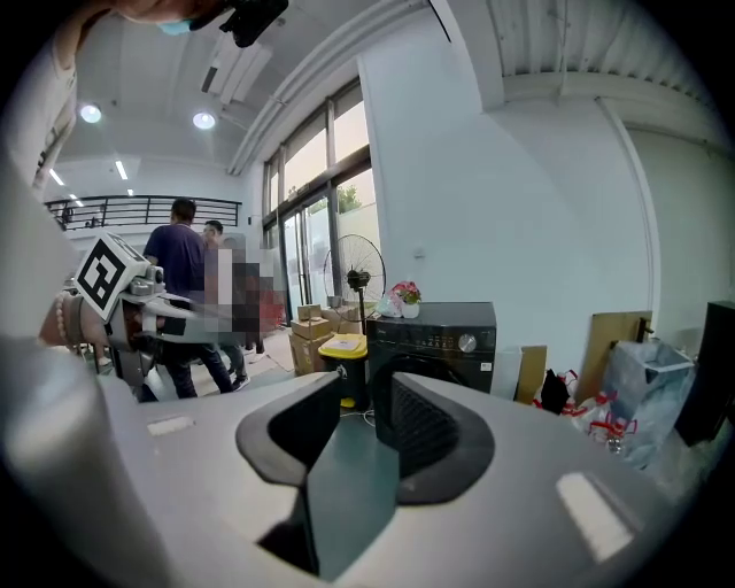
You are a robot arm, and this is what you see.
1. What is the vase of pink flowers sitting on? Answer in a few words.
the black front-loading washing machine
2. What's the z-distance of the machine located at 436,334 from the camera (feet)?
It's 2.1 feet away.
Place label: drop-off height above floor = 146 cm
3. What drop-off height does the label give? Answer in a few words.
146 cm
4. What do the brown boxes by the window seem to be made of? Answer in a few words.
cardboard
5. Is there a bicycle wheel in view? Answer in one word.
Yes
